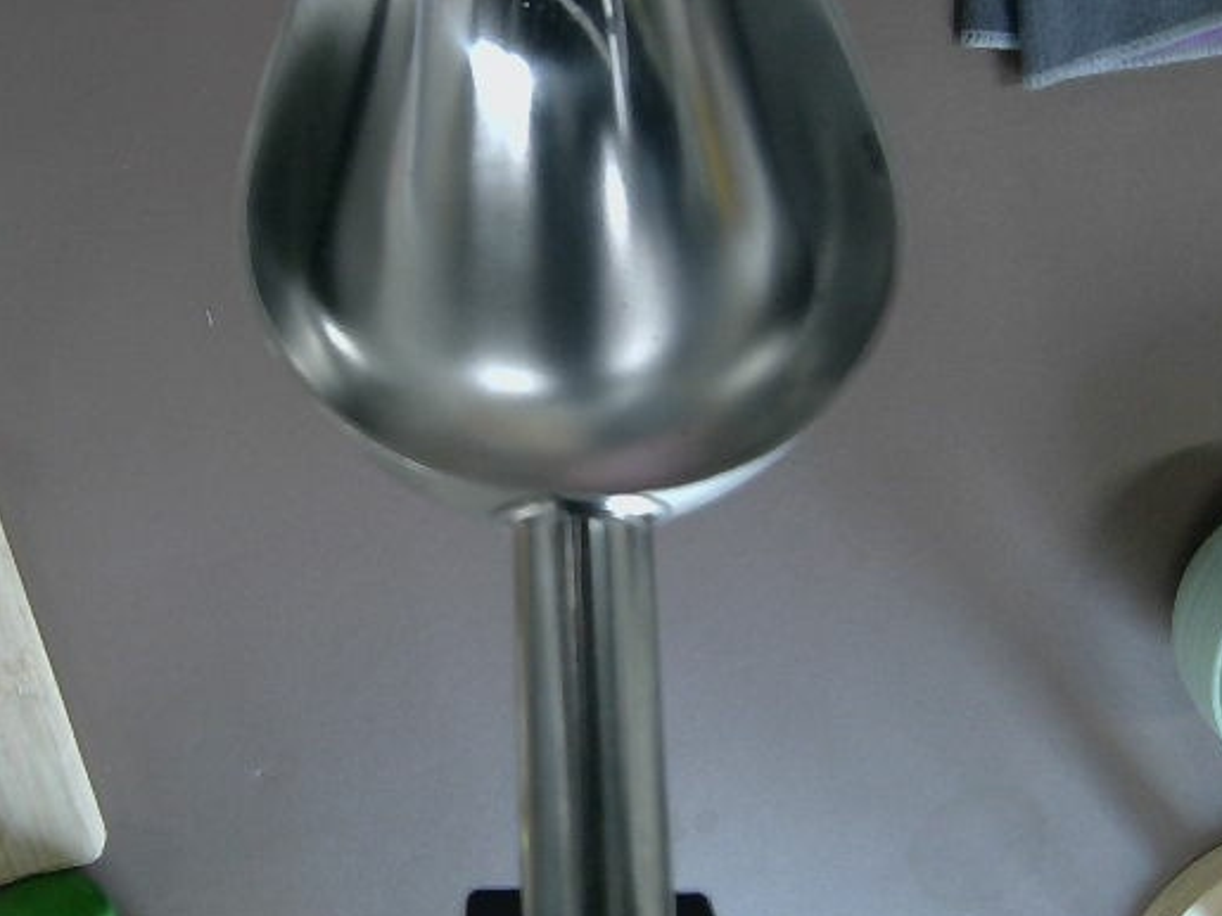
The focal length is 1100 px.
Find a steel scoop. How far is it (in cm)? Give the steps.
Position in the image: (573, 198)
Opposite edges: (288, 359), (855, 359)
Size in the image = 855 - 288 = 567 px
Physical size ~ 7.5 cm
Depth = focal length * physical size / size in the image = 1100 * 7.5 / 567 = 14.6 cm
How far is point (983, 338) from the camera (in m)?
0.445
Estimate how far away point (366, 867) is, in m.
0.469
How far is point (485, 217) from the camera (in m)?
0.134
